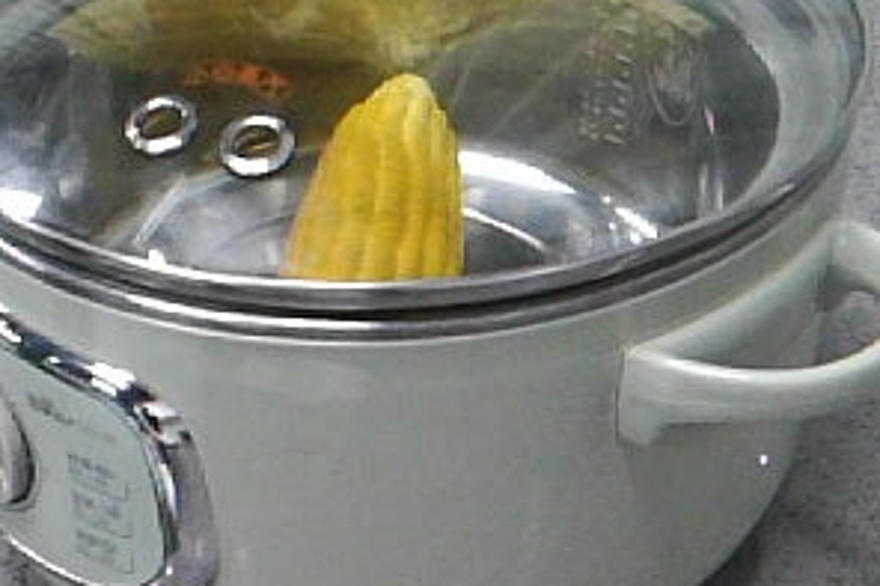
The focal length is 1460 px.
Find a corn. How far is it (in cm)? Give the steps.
Pixel: (376, 221)
Edge pixels: (313, 178), (459, 178)
Span in pixels = 459 − 313 = 146 px
True span ≈ 4.2 cm
Distance = focal length × true span / span in pixels = 1460 × 4.2 / 146 = 42.0 cm
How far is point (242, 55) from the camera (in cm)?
46.5
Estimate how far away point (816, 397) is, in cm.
29.9
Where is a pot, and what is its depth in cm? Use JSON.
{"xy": [450, 477], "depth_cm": 31.6}
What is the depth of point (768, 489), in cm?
38.6
